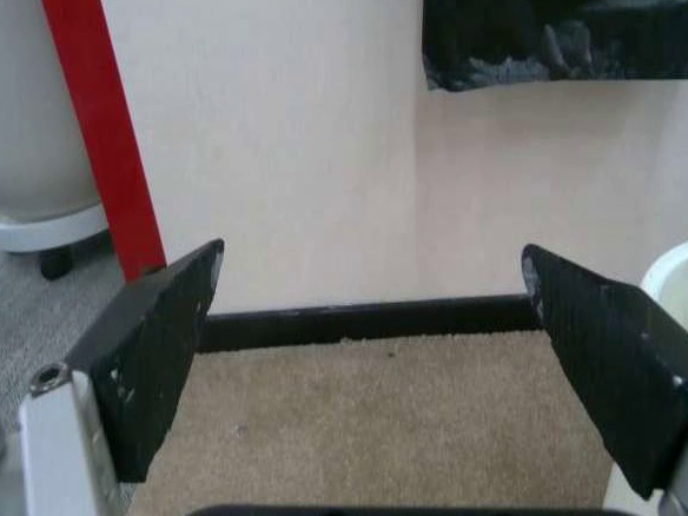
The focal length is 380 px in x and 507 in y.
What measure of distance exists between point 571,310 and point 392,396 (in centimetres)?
46.3

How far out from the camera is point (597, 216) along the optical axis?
21.29 inches

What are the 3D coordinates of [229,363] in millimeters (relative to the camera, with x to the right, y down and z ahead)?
(-182, 125, 605)

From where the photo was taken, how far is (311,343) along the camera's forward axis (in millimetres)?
619

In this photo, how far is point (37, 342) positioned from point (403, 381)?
2.079 feet

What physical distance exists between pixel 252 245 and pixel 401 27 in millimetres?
299

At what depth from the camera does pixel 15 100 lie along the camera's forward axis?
63.6 centimetres

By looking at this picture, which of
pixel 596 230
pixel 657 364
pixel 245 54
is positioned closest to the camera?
pixel 657 364

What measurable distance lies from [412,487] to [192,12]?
488mm

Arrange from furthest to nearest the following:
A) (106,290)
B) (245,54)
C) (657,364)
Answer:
(106,290)
(245,54)
(657,364)

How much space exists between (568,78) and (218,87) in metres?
0.405

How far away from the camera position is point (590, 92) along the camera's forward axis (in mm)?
473

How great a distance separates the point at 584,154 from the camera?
0.505m

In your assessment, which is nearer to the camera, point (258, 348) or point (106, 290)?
point (258, 348)

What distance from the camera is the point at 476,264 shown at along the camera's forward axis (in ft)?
1.888

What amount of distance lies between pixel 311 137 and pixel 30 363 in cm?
55.5

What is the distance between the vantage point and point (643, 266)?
0.573 metres

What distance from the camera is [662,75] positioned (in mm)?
413

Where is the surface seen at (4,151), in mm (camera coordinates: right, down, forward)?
(-605, -142, 666)

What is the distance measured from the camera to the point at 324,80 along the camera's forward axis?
1.535ft

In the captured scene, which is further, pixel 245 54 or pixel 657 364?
pixel 245 54

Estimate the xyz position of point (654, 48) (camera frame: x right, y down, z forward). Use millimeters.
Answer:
(331, -167, 403)

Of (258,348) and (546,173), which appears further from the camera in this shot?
(258,348)
